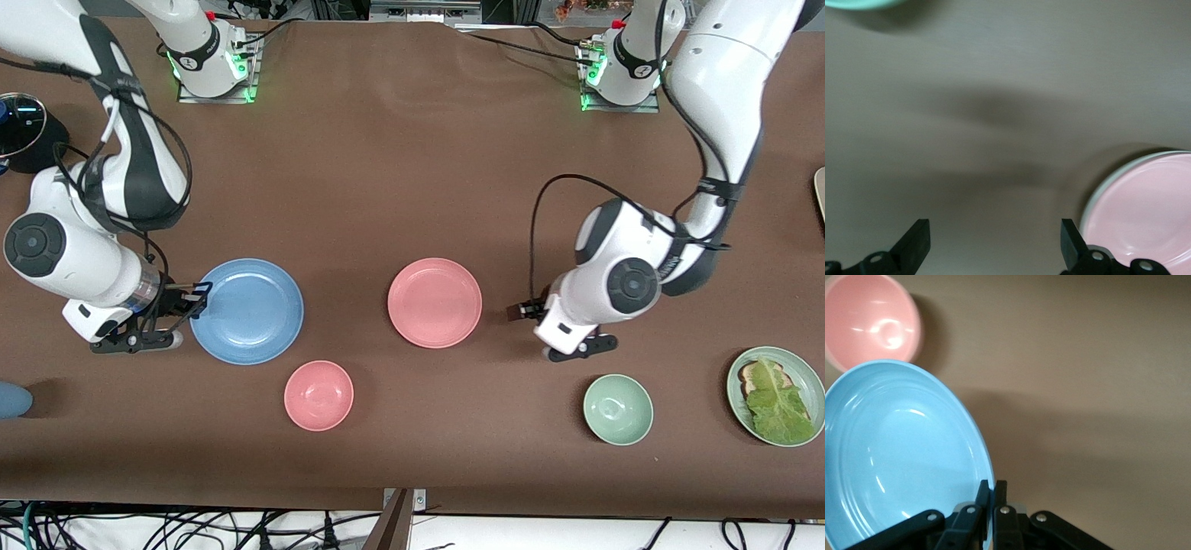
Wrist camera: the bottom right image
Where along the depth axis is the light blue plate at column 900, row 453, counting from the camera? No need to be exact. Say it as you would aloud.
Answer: seven inches
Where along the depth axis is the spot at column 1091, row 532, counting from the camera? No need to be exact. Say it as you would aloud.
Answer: fourteen inches
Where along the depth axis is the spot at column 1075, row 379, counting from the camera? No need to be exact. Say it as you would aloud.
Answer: thirteen inches
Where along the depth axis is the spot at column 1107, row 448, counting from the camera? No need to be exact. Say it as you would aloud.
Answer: thirteen inches
